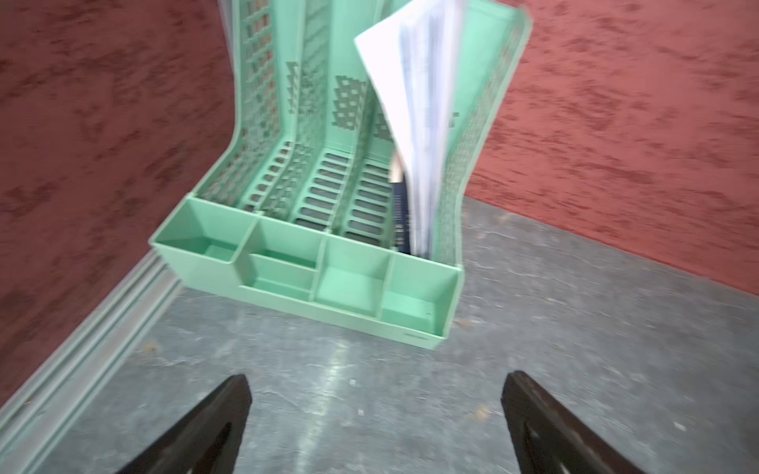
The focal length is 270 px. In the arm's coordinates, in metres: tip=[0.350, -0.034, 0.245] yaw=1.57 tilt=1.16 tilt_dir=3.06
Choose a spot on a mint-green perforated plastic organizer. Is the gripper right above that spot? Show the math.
Mint-green perforated plastic organizer: at (312, 283)
Where the gripper would land: (333, 437)
Gap right in the image ≈ -0.042 m
Gap up in the image ≈ 0.143 m
Image right, in the arm's axes = (cos(yaw), sin(yaw)) = (cos(1.57), sin(1.57)) = (0.001, 1.000)
Image up, in the arm's axes = (-sin(yaw), cos(yaw)) = (-1.000, 0.001)
Move = gap right × image right + gap up × image up = -0.042 × (0.001, 1.000) + 0.143 × (-1.000, 0.001) = (-0.143, -0.042) m
New position = tip + move = (0.350, -0.034) + (-0.143, -0.042) = (0.207, -0.076) m
Distance to move = √((-0.143)² + (-0.042)²) = 0.149 m
Lined up (within 0.02 m)? 0.149 ≥ 0.02, so no
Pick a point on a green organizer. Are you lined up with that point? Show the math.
Green organizer: at (287, 302)
Where the gripper would land: (333, 437)
Gap right in the image ≈ -0.068 m
Gap up in the image ≈ 0.118 m
Image right, in the arm's axes = (cos(yaw), sin(yaw)) = (cos(1.57), sin(1.57)) = (0.001, 1.000)
Image up, in the arm's axes = (-sin(yaw), cos(yaw)) = (-1.000, 0.001)
Move = gap right × image right + gap up × image up = -0.068 × (0.001, 1.000) + 0.118 × (-1.000, 0.001) = (-0.118, -0.068) m
New position = tip + move = (0.350, -0.034) + (-0.118, -0.068) = (0.232, -0.102) m
Distance to move = √((-0.118)² + (-0.068)²) = 0.136 m
Lined up (within 0.02 m)? 0.136 ≥ 0.02, so no
